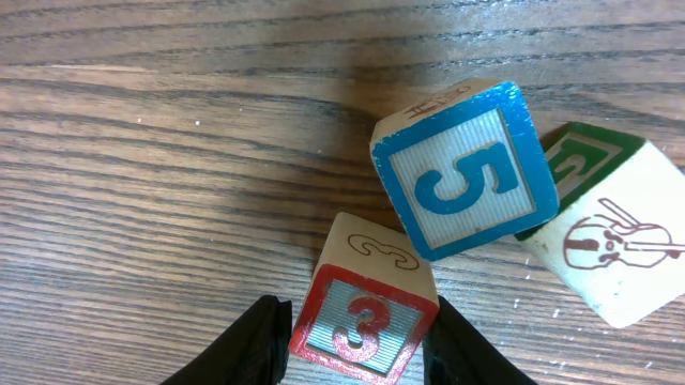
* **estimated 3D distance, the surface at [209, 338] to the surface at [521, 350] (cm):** 11.2
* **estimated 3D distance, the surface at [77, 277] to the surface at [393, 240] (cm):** 12.0
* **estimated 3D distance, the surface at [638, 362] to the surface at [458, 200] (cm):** 9.9
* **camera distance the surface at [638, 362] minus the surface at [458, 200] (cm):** 4.1
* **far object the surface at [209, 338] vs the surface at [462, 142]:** surface at [209, 338]
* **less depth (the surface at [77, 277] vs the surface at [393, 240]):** surface at [393, 240]
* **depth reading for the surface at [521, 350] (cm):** 11.6
